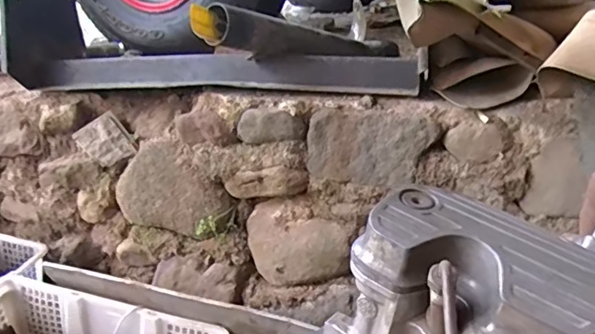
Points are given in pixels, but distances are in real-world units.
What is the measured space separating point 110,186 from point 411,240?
952 mm

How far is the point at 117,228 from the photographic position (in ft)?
3.879

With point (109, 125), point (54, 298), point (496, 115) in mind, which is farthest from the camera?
point (109, 125)

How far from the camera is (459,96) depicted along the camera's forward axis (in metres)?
0.957

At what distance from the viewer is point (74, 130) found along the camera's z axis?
3.872 ft

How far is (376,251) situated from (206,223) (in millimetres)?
751

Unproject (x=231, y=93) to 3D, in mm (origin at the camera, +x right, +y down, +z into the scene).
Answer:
(-137, -152, 1077)

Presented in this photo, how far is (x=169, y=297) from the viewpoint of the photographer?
950 mm

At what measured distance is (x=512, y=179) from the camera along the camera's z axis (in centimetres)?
88.6

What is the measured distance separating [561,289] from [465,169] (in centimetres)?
62.6

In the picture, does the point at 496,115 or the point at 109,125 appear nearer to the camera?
the point at 496,115

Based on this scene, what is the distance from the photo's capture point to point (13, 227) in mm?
1253

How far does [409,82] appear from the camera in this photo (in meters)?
1.000

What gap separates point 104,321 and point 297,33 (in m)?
0.694

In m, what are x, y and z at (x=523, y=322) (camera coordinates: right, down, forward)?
(0.134, 0.092, 0.301)

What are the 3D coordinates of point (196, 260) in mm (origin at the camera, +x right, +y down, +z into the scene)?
(-220, 206, 1120)

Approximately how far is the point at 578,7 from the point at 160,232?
0.900 meters

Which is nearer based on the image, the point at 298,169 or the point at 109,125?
the point at 298,169

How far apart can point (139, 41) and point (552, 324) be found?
1476mm

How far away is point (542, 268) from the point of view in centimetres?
31.9

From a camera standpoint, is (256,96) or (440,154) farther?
(256,96)

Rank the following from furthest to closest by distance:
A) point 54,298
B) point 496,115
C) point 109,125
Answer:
point 109,125 > point 54,298 > point 496,115

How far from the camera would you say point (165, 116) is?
1.193 meters
